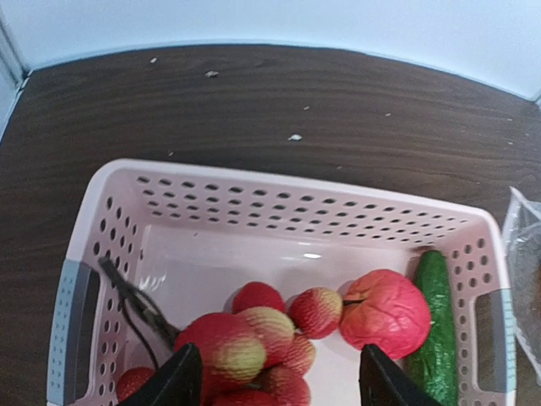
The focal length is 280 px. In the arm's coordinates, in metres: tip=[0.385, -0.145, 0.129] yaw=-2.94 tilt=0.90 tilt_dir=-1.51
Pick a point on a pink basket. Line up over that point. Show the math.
Pink basket: pixel (190, 232)
Spot straight below the gripper: (270, 355)
Offset right in the picture ≈ -0.055 m
Offset up in the picture ≈ 0.091 m
Picture right, in the arm's axes = (cos(yaw), sin(yaw)) = (cos(-2.94), sin(-2.94)) = (-0.980, -0.200)
Picture up, in the arm's axes = (-sin(yaw), cos(yaw)) = (0.200, -0.980)
Move = offset right × picture right + offset up × picture up = -0.055 × (-0.980, -0.200) + 0.091 × (0.200, -0.980) = (0.072, -0.078) m
New position = tip + move = (0.385, -0.145) + (0.072, -0.078) = (0.457, -0.223) m
Distance to move = √(0.072² + (-0.078)²) = 0.106 m
Lined up before the move (within 0.02 m)? 0.106 ≥ 0.02, so no
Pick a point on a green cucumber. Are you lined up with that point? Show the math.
Green cucumber: pixel (433, 364)
Spot straight below the gripper: (270, 355)
Offset right in the picture ≈ 0.137 m
Offset up in the picture ≈ -0.020 m
Picture right, in the arm's axes = (cos(yaw), sin(yaw)) = (cos(-2.94), sin(-2.94)) = (-0.980, -0.200)
Picture up, in the arm's axes = (-sin(yaw), cos(yaw)) = (0.200, -0.980)
Move = offset right × picture right + offset up × picture up = 0.137 × (-0.980, -0.200) + (-0.020) × (0.200, -0.980) = (-0.138, -0.008) m
New position = tip + move = (0.385, -0.145) + (-0.138, -0.008) = (0.247, -0.153) m
Distance to move = √((-0.138)² + (-0.008)²) = 0.138 m
Lined up (within 0.02 m)? 0.138 ≥ 0.02, so no
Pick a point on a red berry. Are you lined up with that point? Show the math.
Red berry: pixel (133, 378)
Spot straight below the gripper: (270, 355)
Offset right in the picture ≈ -0.078 m
Offset up in the picture ≈ -0.025 m
Picture right, in the arm's axes = (cos(yaw), sin(yaw)) = (cos(-2.94), sin(-2.94)) = (-0.980, -0.200)
Picture up, in the arm's axes = (-sin(yaw), cos(yaw)) = (0.200, -0.980)
Move = offset right × picture right + offset up × picture up = -0.078 × (-0.980, -0.200) + (-0.025) × (0.200, -0.980) = (0.071, 0.040) m
New position = tip + move = (0.385, -0.145) + (0.071, 0.040) = (0.456, -0.105) m
Distance to move = √(0.071² + 0.040²) = 0.081 m
Lined up (within 0.02 m)? 0.081 ≥ 0.02, so no
